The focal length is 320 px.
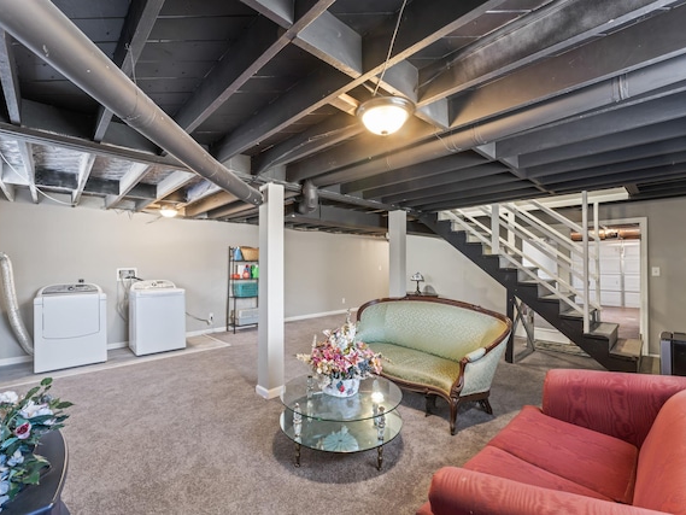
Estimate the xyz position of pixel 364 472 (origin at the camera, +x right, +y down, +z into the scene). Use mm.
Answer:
(135, 1359, 2043)

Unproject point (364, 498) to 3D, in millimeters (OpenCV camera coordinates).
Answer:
(121, 1363, 1823)

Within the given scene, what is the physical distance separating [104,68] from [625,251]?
1283 cm

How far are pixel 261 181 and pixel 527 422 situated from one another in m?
2.84

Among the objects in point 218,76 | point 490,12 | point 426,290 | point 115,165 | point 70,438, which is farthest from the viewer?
point 426,290

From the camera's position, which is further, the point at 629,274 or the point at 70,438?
the point at 629,274

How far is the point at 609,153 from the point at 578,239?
544cm

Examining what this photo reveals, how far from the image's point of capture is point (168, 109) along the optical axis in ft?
6.80

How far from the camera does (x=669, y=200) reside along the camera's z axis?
177 inches

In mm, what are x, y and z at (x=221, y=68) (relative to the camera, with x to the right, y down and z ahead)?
(-610, -946, 1596)

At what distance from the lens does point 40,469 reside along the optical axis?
0.98 meters

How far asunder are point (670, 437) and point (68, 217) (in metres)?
6.21

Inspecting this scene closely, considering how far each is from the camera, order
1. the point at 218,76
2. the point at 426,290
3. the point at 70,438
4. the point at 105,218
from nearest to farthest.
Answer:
the point at 218,76 → the point at 70,438 → the point at 105,218 → the point at 426,290

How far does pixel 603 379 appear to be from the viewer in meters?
1.85

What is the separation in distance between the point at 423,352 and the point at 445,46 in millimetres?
2745

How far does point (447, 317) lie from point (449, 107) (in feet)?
6.87

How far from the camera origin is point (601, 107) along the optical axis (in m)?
1.80

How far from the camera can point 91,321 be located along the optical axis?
13.5ft

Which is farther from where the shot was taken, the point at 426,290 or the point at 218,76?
the point at 426,290

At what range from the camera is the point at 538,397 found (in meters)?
3.23

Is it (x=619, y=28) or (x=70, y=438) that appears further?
(x=70, y=438)

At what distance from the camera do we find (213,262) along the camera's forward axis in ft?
19.6

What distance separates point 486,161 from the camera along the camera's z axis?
2.76 m
